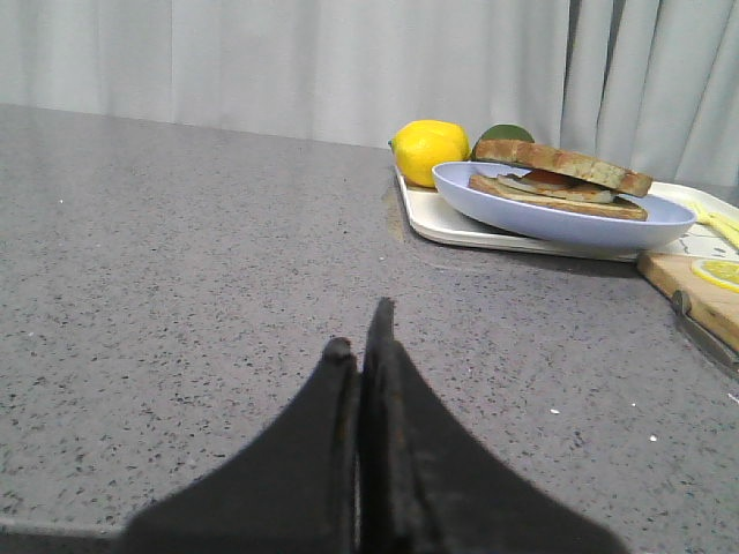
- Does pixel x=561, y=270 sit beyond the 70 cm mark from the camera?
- no
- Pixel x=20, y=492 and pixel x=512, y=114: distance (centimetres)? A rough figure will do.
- 72 cm
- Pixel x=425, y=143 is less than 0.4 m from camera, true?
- no
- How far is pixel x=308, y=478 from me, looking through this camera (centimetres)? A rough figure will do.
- 6 cm
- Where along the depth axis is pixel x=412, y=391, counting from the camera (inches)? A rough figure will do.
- 4 in
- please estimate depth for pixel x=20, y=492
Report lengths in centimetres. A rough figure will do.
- 19 cm
